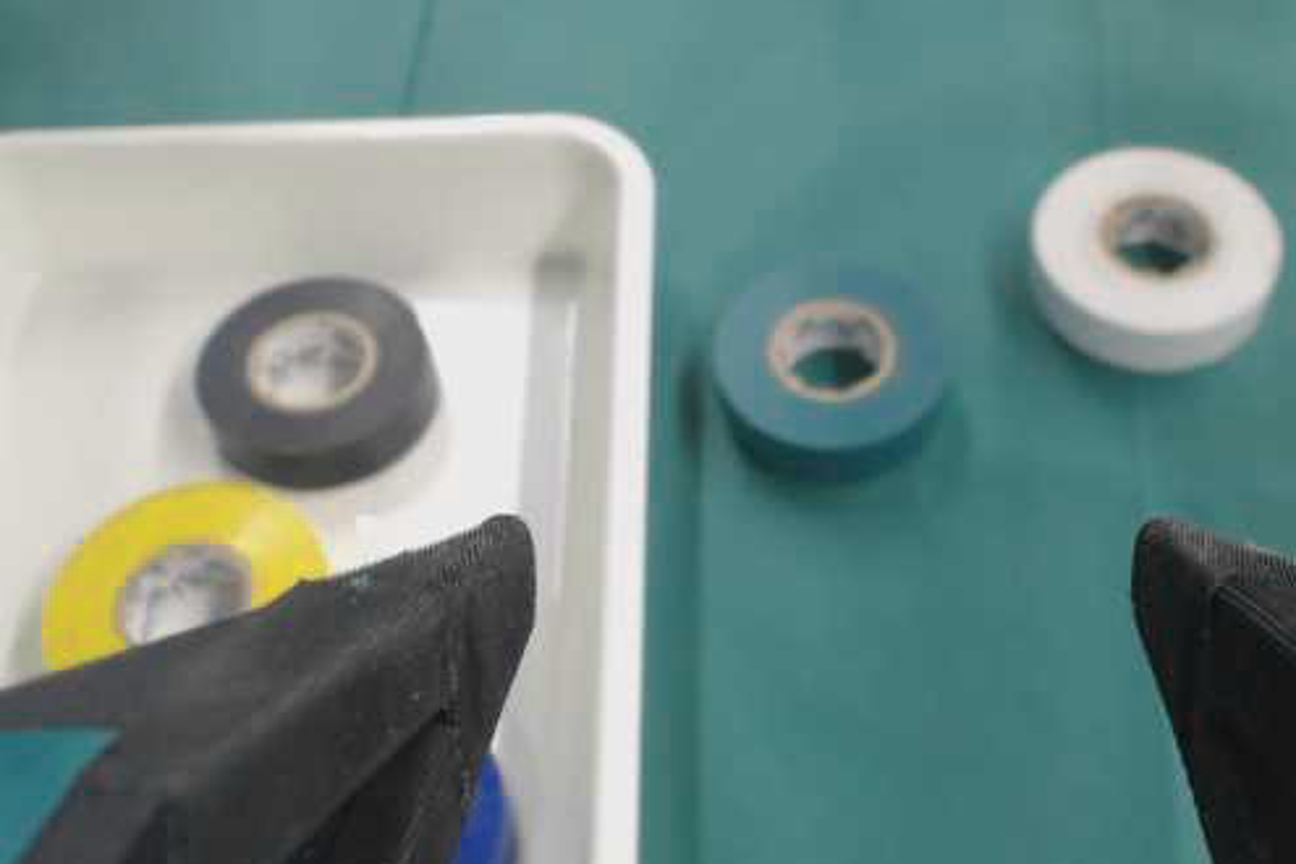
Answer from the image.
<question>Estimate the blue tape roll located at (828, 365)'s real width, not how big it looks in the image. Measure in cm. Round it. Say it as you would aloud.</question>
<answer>seven centimetres</answer>
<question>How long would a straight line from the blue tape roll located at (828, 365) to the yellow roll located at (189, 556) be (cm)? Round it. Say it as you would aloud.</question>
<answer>nineteen centimetres</answer>
